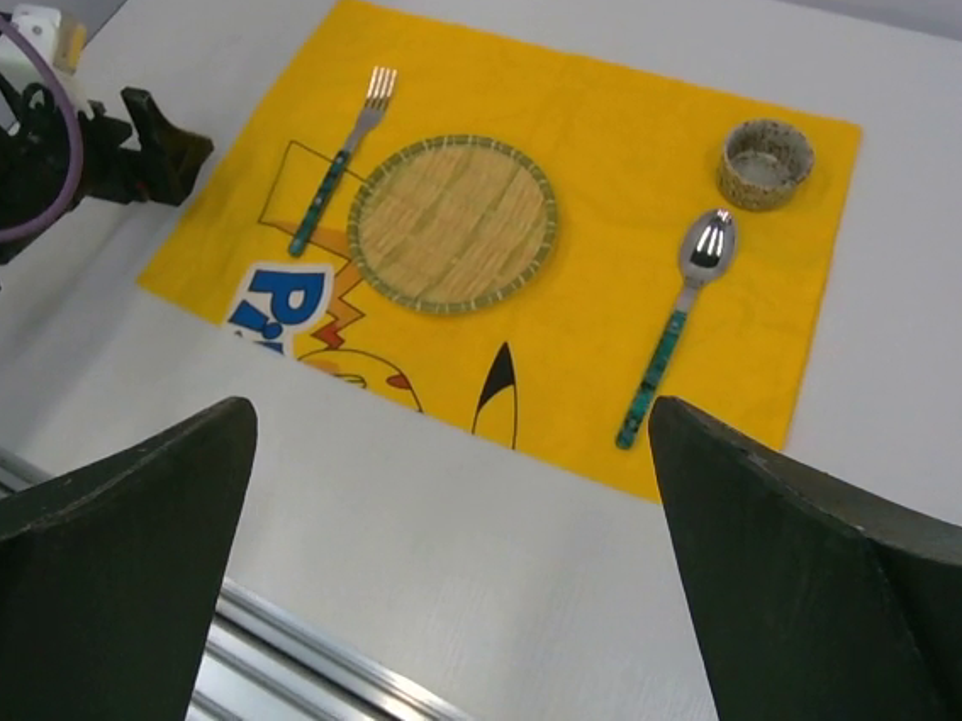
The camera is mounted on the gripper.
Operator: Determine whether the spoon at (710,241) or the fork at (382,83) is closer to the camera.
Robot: spoon
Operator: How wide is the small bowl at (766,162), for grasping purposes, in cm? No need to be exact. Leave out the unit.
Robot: 7
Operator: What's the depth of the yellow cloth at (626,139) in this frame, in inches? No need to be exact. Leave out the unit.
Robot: 24
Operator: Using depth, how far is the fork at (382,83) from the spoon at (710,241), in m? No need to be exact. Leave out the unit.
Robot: 0.36
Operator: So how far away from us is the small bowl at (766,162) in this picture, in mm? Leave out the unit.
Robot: 574
